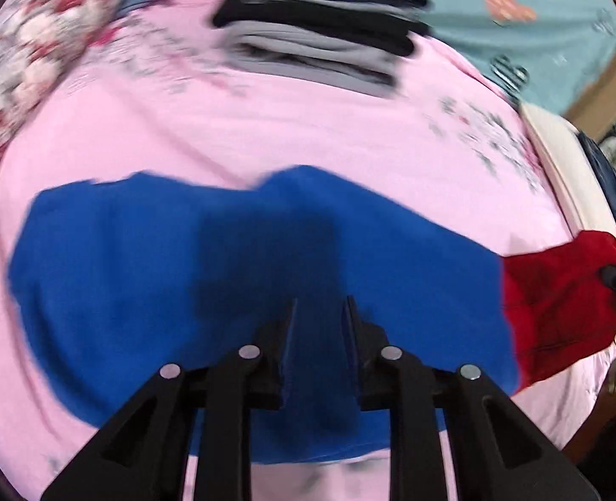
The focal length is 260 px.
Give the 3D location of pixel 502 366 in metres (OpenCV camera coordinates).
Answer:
(0.174, 0.109, 0.170)

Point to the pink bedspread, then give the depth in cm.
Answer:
(302, 128), 24.1 cm

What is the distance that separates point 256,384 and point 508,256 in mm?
287

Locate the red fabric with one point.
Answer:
(562, 298)

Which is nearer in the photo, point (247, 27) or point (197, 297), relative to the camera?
point (197, 297)

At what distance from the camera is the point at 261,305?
0.153m

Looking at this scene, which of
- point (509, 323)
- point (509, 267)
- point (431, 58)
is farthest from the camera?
point (431, 58)

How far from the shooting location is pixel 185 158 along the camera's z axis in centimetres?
19.7

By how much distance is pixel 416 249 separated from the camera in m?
0.187

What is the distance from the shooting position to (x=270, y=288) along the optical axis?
15.8cm

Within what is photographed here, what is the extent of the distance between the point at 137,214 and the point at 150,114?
0.143 m

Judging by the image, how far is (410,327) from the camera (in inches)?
6.41

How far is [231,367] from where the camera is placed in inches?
2.93

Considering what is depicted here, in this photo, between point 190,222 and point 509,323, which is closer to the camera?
point 190,222

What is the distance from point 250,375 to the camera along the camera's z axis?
0.242 ft

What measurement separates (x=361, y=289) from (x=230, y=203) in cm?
10.1

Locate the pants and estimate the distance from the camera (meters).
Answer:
[251, 281], 0.156 meters

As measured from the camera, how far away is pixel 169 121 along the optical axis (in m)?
0.206

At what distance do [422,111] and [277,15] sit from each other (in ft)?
0.778

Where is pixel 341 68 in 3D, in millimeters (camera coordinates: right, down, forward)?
(40, -229, 271)
